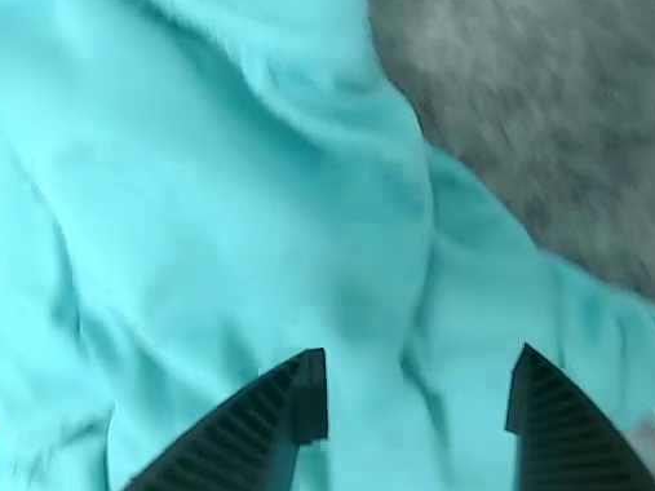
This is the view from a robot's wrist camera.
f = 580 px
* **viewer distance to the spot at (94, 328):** 18.7 centimetres
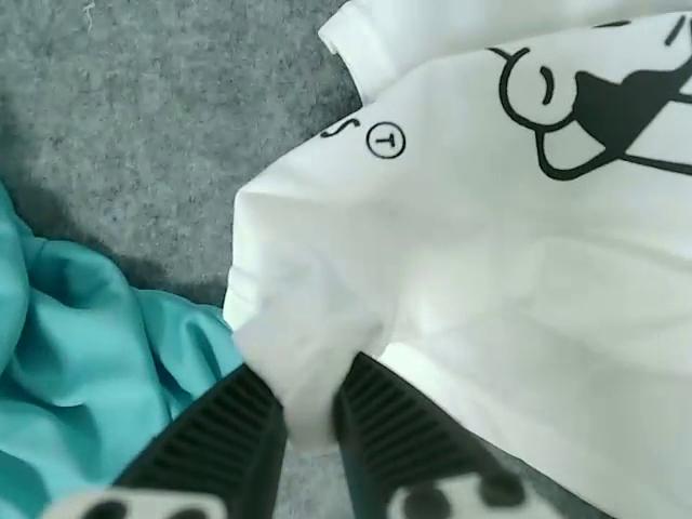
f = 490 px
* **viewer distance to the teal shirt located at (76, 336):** 17.8 centimetres
